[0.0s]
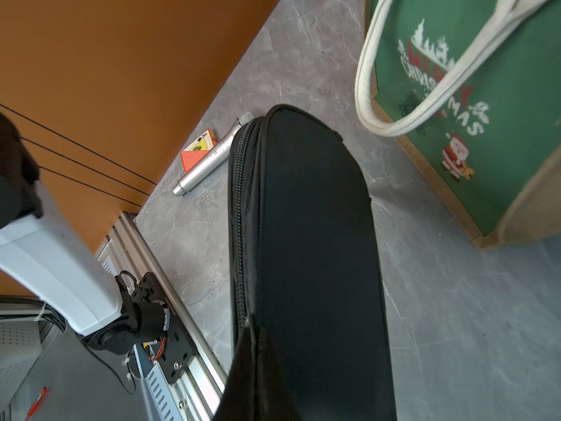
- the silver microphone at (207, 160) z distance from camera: 47.4 centimeters
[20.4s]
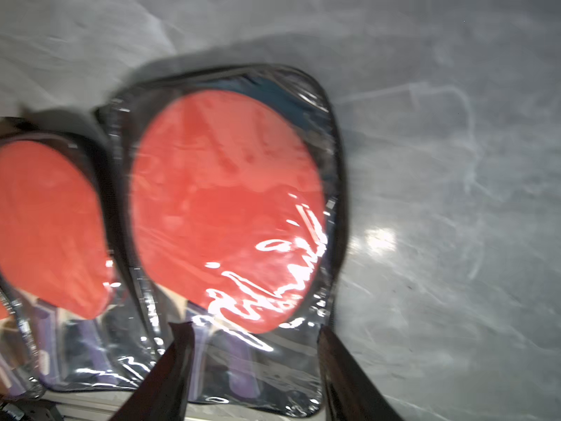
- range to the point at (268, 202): 14.6 centimeters
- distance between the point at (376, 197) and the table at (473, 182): 5.3 centimeters
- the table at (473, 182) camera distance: 15.3 centimeters
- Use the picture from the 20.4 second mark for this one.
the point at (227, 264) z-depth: 16.2 centimeters
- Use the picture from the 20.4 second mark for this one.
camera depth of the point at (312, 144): 14.0 centimeters
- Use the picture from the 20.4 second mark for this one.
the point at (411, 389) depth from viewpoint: 21.6 centimeters
